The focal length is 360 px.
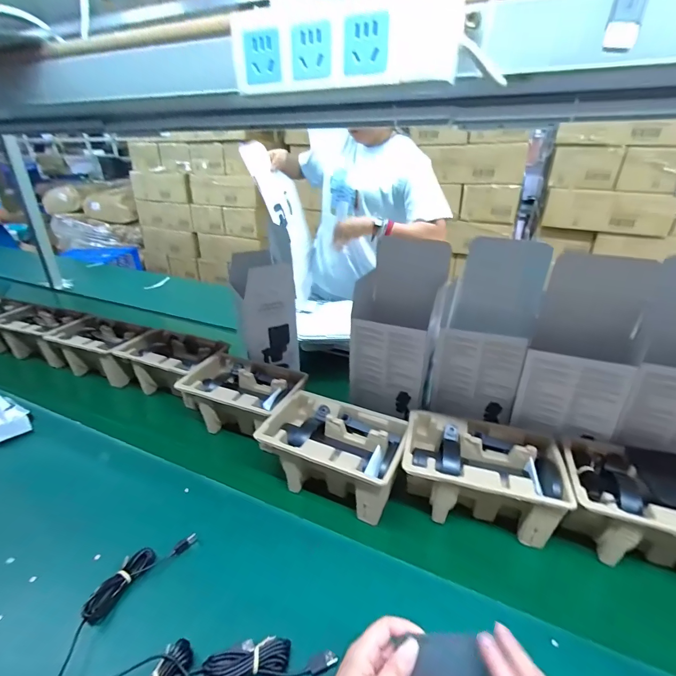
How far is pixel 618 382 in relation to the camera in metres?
0.559

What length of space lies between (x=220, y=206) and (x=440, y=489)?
208.8cm

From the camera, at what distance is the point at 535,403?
625 millimetres

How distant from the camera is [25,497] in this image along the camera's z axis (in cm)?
70.3

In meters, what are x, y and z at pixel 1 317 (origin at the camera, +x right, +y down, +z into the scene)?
(-0.936, -0.056, 1.013)

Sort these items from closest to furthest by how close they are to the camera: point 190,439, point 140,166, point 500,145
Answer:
1. point 190,439
2. point 500,145
3. point 140,166

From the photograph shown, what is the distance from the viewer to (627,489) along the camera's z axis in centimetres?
50.6

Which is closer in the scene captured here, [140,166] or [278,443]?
[278,443]

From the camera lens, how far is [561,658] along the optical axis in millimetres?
409

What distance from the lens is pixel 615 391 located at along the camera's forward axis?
1.856ft

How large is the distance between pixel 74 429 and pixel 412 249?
0.765m

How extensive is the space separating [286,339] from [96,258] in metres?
2.010

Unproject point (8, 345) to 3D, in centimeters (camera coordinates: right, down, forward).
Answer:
(-93.9, 2.1, 103.9)

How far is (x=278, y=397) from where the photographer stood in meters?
0.682

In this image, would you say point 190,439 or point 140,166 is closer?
point 190,439

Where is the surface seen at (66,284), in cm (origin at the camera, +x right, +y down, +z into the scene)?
(-122.9, -24.0, 164.8)

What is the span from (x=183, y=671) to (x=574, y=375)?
0.643 meters

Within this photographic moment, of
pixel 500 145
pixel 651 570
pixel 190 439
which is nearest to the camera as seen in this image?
pixel 651 570

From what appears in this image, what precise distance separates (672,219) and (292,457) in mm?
1881

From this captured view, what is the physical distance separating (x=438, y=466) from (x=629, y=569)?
0.298 meters

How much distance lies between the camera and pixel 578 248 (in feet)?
5.727

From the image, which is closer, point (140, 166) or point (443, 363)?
point (443, 363)

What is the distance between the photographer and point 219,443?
757 millimetres
